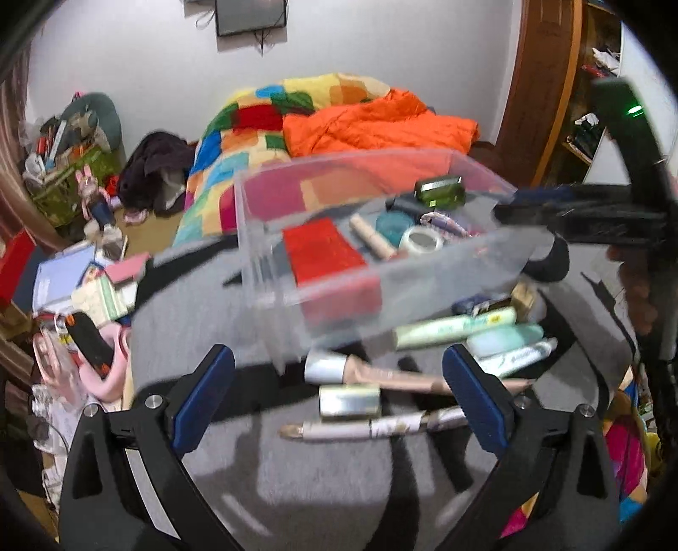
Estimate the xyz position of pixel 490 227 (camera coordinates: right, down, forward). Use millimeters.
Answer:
(171, -52, 255)

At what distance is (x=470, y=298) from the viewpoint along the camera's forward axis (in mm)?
193

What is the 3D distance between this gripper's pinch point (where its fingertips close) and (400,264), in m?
0.05

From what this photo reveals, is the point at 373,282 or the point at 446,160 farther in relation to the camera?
the point at 446,160

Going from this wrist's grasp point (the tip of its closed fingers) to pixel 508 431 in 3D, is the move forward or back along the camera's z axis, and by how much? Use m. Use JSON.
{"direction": "back", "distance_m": 0.077}

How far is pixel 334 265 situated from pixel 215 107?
1.66 metres

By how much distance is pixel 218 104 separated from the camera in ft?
4.07

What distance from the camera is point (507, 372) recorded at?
0.15m

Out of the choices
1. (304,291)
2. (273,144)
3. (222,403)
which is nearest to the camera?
(304,291)

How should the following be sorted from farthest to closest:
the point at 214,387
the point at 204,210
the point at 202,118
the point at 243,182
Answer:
the point at 202,118 → the point at 204,210 → the point at 243,182 → the point at 214,387

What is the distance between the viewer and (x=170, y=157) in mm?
666

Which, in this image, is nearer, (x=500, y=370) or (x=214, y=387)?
(x=214, y=387)

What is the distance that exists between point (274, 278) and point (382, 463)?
167 mm

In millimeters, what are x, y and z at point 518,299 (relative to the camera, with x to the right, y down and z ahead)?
(151, 22, 181)

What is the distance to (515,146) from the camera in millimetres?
1705

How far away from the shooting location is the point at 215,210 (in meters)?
0.42

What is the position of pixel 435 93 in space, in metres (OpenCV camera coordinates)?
(0.741, -1.389, 1.554)

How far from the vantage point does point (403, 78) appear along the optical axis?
4.670 feet

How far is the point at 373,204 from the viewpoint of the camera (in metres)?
0.29

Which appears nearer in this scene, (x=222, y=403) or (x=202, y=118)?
(x=222, y=403)

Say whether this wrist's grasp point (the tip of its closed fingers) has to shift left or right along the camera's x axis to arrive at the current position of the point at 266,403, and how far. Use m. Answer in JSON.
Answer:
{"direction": "left", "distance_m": 0.046}

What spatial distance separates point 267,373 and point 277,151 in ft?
1.97

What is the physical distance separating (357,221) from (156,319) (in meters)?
0.21

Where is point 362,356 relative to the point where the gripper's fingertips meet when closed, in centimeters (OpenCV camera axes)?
(1.6, 2.2, 4.1)

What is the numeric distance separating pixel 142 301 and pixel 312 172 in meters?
0.21

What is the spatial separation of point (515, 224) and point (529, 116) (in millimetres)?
2280

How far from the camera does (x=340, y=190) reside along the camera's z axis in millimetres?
264
